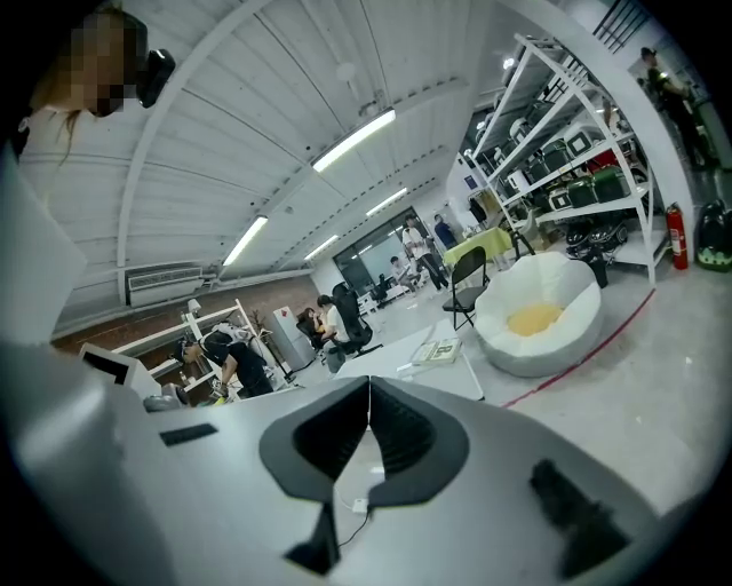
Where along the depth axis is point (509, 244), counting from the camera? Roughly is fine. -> about 7 ft
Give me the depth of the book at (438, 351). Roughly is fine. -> about 3 ft
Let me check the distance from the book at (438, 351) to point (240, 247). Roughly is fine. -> about 10 ft
